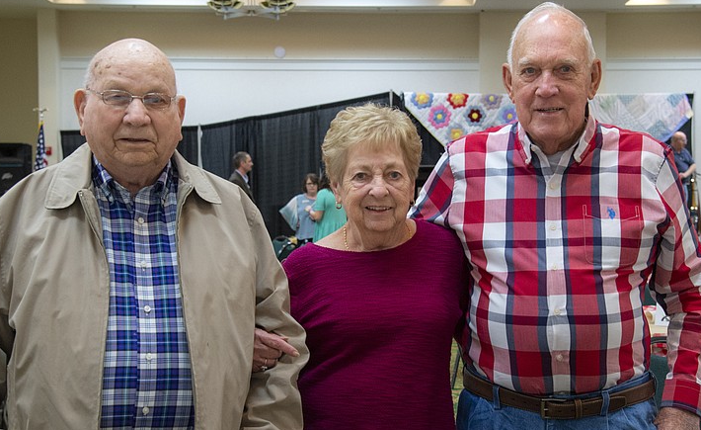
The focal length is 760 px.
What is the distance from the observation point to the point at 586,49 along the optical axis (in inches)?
73.2

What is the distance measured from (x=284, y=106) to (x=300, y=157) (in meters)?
1.46

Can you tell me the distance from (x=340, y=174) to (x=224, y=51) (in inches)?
424

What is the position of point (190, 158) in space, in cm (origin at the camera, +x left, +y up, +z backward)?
(257, 90, -1227)

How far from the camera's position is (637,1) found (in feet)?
37.3

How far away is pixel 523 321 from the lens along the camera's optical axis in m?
1.81

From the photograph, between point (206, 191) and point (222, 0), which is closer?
point (206, 191)

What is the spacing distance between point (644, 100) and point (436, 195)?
9848mm

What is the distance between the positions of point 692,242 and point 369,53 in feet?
35.2

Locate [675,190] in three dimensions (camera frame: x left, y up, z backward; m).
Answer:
(-0.79, 0.06, -1.86)

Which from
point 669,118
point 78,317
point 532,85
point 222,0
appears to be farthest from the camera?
point 669,118

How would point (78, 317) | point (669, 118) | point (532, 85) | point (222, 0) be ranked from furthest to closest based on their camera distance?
point (669, 118) → point (222, 0) → point (532, 85) → point (78, 317)

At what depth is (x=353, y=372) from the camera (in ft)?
6.15

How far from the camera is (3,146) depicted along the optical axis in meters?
11.3

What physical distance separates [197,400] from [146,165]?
0.52 meters

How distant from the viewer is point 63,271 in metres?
1.56

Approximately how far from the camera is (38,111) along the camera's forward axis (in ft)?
42.1

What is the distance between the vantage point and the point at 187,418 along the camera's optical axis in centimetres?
161

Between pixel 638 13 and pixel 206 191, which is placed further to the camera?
pixel 638 13

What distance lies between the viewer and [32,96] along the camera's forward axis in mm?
13349

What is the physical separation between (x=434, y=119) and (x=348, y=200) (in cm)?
871

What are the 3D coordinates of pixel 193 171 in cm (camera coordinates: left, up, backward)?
(37, 10, -181)
